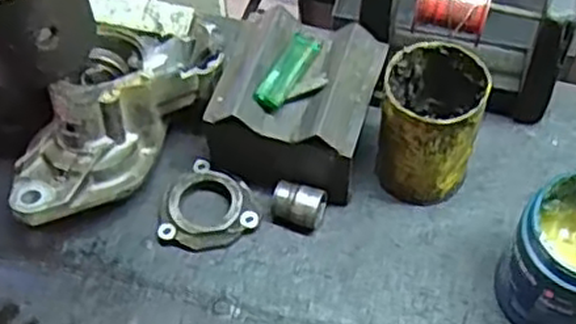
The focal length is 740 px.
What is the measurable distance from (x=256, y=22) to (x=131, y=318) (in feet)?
0.844

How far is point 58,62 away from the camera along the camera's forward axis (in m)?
0.494

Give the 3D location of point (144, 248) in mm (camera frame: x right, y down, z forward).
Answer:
(-116, 71, 602)

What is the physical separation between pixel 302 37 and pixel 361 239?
6.66 inches

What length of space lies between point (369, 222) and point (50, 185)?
254 mm

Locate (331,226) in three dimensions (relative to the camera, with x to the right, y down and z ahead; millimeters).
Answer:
(36, 54, 608)

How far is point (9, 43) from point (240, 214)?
0.715 ft

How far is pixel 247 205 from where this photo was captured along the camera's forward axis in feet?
1.996

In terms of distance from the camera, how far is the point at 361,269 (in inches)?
23.01

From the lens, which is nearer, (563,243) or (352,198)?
(563,243)

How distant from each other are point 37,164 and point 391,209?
0.286 metres

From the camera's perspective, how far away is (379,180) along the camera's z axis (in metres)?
0.633

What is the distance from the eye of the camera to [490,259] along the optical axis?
585mm

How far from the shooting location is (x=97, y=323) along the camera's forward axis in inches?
22.36

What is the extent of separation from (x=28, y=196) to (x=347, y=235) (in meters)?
0.251

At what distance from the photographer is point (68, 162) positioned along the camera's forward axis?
1.927 feet

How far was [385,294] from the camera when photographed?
0.572 meters

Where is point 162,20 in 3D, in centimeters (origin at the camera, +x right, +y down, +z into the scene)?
(-11.7, -13.0, 72.0)

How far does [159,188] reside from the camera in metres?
0.634
